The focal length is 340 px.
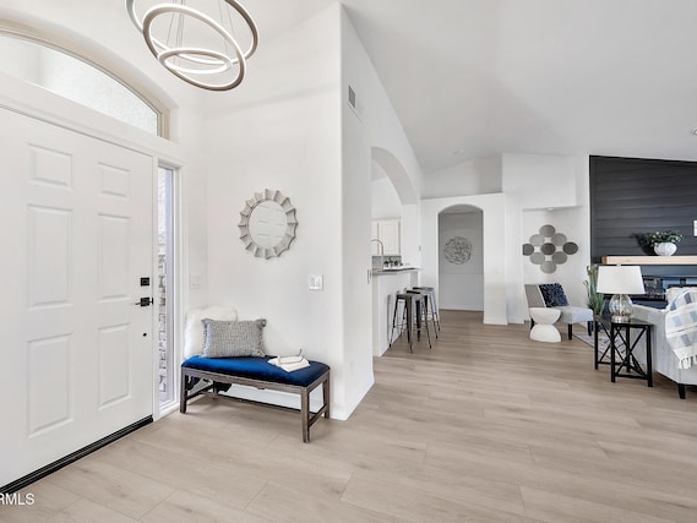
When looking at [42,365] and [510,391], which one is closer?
[42,365]

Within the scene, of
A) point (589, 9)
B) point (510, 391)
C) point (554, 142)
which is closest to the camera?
point (589, 9)

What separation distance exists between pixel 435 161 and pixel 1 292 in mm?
6942

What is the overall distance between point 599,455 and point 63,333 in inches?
141

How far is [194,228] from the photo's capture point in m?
3.10

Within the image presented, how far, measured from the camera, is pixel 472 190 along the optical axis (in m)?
7.56

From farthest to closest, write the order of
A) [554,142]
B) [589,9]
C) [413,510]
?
[554,142] → [589,9] → [413,510]

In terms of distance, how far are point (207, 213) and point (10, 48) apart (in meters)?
1.64

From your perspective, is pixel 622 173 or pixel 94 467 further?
pixel 622 173

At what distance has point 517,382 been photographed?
11.8 feet

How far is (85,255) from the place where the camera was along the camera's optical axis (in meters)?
2.22

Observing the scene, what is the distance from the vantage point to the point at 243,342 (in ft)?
9.35

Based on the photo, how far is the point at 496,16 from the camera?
290cm

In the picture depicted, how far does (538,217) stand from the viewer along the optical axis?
720 cm

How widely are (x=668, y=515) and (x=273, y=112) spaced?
366 centimetres

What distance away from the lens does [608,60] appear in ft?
11.2

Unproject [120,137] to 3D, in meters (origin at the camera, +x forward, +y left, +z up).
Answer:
(2.42, 1.68, 0.91)

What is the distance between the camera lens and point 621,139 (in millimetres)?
5476

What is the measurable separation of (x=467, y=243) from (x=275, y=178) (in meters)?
6.83

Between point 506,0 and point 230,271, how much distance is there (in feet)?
10.6

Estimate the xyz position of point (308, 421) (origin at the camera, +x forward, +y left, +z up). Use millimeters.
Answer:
(2406, 294, -1149)

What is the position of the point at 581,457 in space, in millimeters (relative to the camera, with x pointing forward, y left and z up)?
(2240, -1507, -1273)

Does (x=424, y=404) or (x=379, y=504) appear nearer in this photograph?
(x=379, y=504)
